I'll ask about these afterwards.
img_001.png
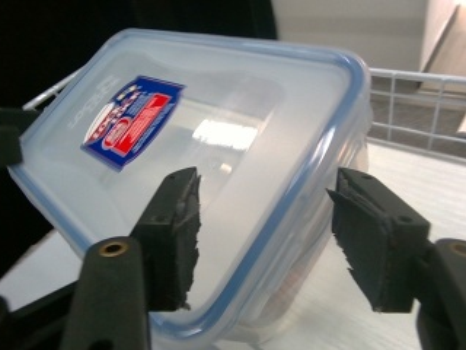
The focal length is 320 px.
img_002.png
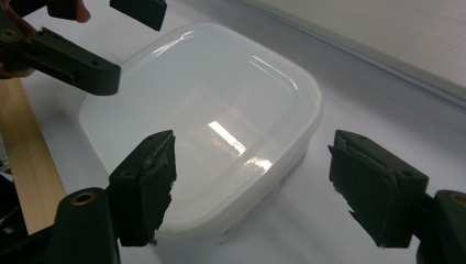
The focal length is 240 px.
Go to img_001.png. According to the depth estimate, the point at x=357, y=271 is 8.8 centimeters from the camera.
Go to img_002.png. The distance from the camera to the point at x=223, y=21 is 27.7 centimeters.
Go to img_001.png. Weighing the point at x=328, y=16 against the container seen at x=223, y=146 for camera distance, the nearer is the container seen at x=223, y=146.
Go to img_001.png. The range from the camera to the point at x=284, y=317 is 33.2 centimeters.
